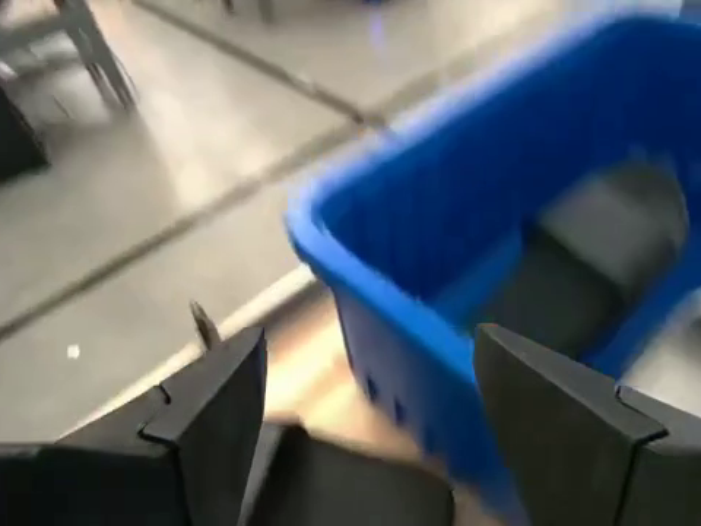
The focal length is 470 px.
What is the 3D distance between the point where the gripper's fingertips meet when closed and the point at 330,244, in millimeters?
211

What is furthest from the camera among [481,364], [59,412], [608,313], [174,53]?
[174,53]

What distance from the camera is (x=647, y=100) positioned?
1.648 feet

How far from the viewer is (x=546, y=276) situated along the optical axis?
1.346 ft

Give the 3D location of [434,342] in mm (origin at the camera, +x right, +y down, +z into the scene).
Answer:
(45, 43, 258)

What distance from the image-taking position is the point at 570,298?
1.260ft

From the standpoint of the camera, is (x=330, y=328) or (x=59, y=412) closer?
(x=330, y=328)

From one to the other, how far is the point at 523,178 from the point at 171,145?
2.230 m

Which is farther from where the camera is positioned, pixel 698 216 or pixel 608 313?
pixel 698 216

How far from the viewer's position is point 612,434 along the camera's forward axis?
0.063 m

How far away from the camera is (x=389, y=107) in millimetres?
2379

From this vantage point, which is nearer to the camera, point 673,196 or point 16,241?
point 673,196

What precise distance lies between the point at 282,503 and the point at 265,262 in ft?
4.718

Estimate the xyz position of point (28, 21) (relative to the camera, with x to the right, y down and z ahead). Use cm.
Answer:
(-151.7, -113.9, 217.2)

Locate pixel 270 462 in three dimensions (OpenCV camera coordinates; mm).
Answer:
(-60, 151, 354)

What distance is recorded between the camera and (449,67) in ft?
8.468

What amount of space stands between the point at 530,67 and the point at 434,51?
100.76 inches

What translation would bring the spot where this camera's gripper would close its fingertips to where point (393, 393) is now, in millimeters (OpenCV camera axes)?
(26, 81, 255)

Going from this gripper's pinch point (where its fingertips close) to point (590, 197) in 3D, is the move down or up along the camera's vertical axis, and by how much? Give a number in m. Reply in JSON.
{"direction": "up", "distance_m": 0.075}

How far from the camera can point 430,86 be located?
2.471 meters

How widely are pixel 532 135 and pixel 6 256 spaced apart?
7.224 feet

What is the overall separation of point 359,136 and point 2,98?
166.9cm

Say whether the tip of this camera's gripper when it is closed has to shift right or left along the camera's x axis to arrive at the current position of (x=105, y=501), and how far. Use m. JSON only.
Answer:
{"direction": "left", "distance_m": 0.029}

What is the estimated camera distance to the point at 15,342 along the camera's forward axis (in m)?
1.627

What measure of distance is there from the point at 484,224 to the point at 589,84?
0.177 metres

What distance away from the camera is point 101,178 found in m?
2.249

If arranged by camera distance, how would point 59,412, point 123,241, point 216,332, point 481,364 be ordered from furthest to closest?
1. point 123,241
2. point 59,412
3. point 216,332
4. point 481,364
